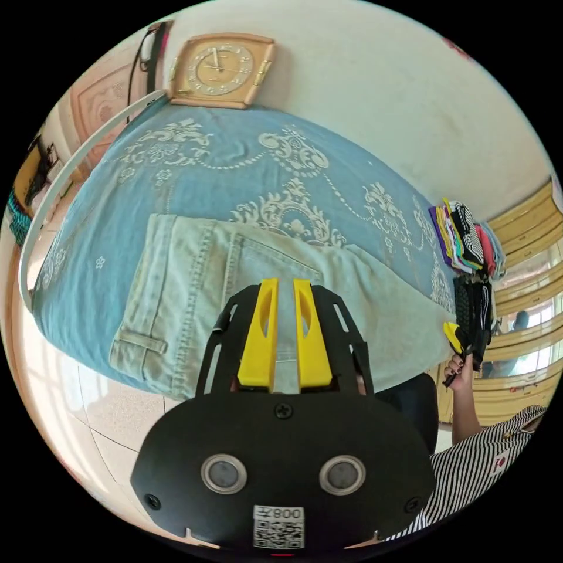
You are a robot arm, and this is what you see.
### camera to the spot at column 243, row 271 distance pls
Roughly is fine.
21 centimetres.

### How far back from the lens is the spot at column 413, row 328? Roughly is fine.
34 centimetres.

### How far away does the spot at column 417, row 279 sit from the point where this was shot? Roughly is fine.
42 centimetres.

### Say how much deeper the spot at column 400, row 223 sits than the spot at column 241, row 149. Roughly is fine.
16 centimetres.

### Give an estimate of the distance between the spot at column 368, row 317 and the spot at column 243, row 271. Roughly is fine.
25 centimetres.

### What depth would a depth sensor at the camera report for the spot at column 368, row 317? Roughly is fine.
30 centimetres.

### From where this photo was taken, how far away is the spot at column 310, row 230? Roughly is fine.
32 centimetres.

